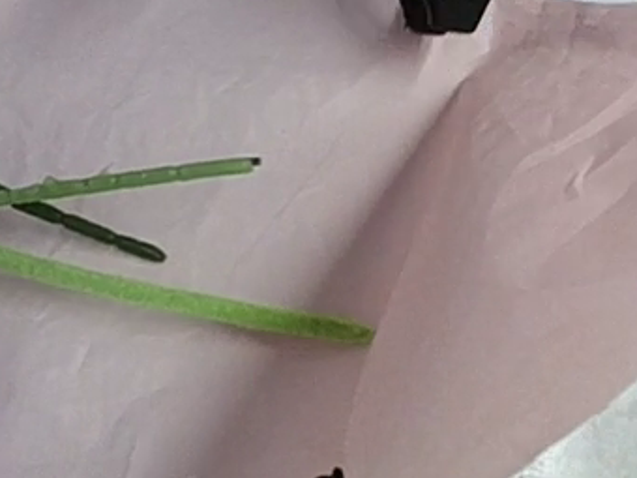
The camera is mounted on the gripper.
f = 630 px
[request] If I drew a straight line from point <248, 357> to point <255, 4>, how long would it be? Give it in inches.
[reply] approx 5.6 in
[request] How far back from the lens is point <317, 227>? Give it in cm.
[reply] Roughly 20.8 cm from the viewpoint.
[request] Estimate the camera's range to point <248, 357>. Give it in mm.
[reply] Approximately 188 mm.
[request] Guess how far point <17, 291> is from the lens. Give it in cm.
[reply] Point <17, 291> sits about 18.9 cm away.
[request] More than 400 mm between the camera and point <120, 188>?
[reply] nope
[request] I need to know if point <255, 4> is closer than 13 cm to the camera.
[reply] nope
